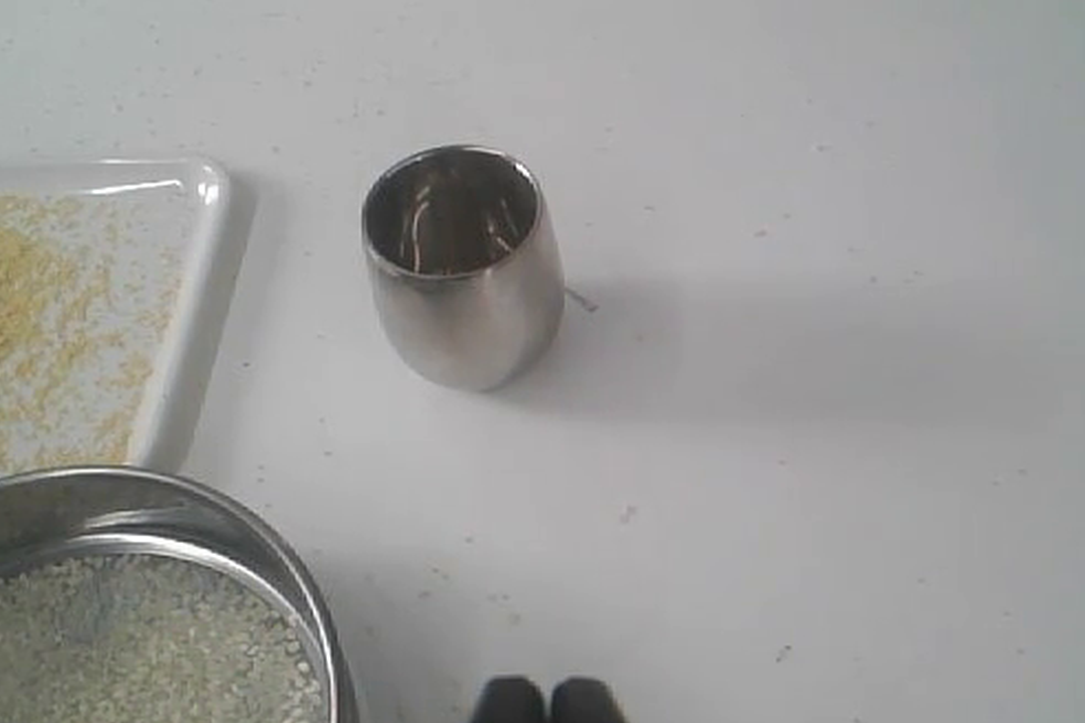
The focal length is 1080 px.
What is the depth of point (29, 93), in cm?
57.8
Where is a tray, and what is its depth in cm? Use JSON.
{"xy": [115, 236], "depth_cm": 51.0}
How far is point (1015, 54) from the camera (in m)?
0.538
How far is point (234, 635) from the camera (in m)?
0.350
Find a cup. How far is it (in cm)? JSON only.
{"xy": [457, 234], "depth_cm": 43.9}
